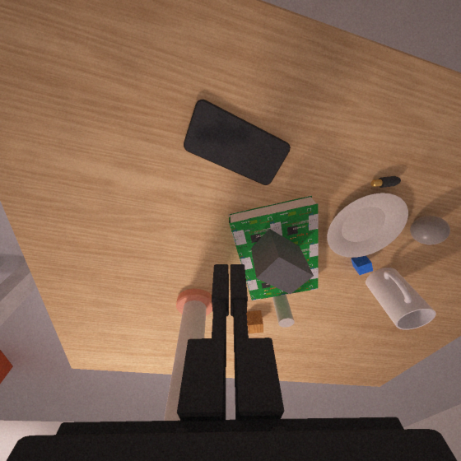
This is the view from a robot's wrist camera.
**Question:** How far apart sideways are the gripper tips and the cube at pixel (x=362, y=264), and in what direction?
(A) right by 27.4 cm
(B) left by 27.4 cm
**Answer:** A

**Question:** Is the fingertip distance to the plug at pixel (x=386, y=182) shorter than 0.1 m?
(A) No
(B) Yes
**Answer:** A

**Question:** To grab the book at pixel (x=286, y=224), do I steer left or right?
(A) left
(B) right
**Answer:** B

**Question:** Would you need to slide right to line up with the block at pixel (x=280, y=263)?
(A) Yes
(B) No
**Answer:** A

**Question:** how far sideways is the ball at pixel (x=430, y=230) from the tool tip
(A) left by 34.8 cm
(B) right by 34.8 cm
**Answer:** B

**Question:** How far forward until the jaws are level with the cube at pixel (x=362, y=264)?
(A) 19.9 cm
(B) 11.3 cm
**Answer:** A

